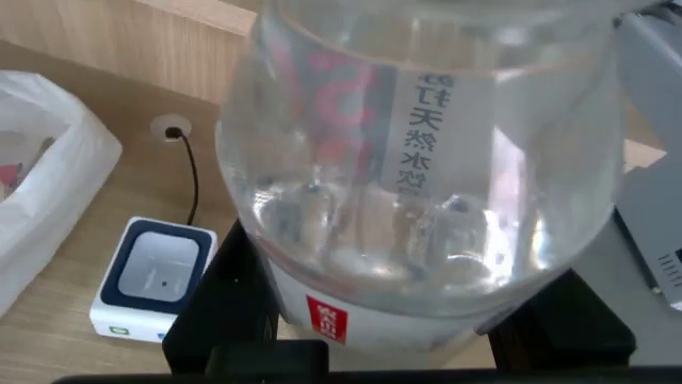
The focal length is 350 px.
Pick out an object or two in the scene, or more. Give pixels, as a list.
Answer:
- water bottle (427, 160)

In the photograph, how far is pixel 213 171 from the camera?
510 mm

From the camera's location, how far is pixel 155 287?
37.7cm

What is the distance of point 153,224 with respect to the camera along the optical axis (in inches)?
15.92

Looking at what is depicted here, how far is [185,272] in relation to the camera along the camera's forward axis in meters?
0.402

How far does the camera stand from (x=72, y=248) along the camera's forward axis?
39.5 centimetres

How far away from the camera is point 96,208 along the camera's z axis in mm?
427

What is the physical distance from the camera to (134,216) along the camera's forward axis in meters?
0.435

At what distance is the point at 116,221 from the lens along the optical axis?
0.426 meters
